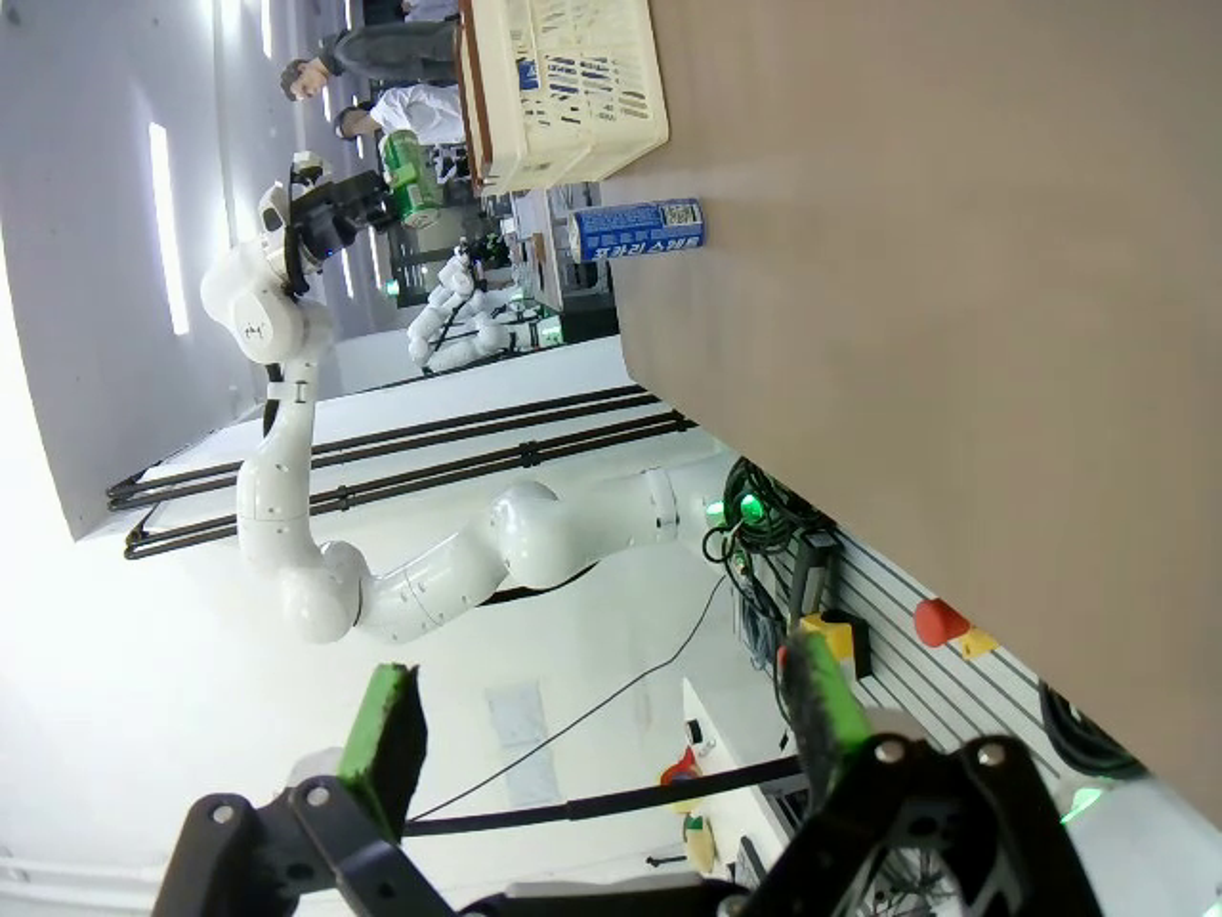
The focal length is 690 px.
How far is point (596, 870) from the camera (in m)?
2.565
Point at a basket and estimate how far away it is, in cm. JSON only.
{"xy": [558, 75], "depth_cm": 66.0}
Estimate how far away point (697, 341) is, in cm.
77.4
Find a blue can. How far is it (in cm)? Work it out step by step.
Position in the image: (655, 228)
Opposite edges: (569, 237), (704, 222)
Apparent size = sqrt((704 - 569)**2 + (237 - 222)**2) = 136 px
Actual size ~ 13.9 cm
Depth = focal length * actual size / apparent size = 690 * 13.9 / 136 = 70.5 cm
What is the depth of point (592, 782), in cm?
246.5
